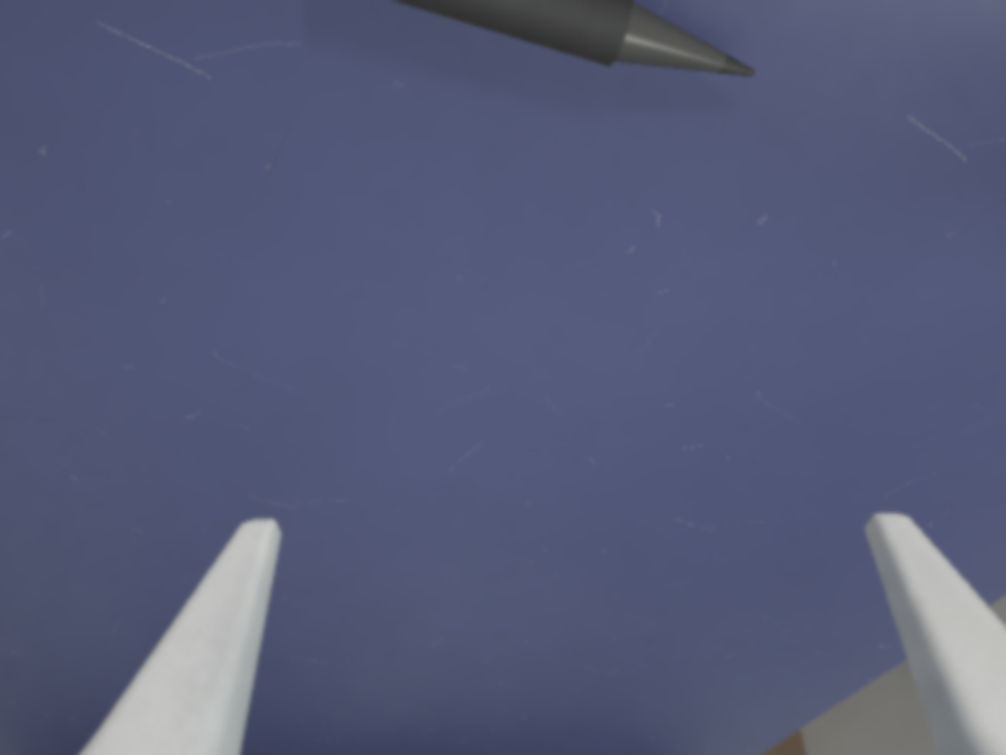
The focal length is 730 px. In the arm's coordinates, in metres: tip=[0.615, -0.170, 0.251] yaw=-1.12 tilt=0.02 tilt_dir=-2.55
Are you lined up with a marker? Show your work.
Marker: pixel (591, 32)
Spot straight below the gripper: (534, 27)
Gap right in the image ~ 0.015 m
Gap up in the image ~ -0.001 m
Image right, in the arm's axes = (cos(yaw), sin(yaw)) = (cos(-1.12), sin(-1.12)) = (0.436, -0.900)
Image up, in the arm's axes = (-sin(yaw), cos(yaw)) = (0.900, 0.436)
Move = gap right * image right + gap up * image up = 0.015 * (0.436, -0.900) + (-0.001) * (0.900, 0.436) = (0.006, -0.014) m
Target = tip + move = (0.615, -0.170) + (0.006, -0.014) = (0.621, -0.184) m
Distance to move = sqrt(0.006**2 + (-0.014)**2) = 0.015 m
Lined up (within 0.02 m)? 0.015 < 0.02, so yes
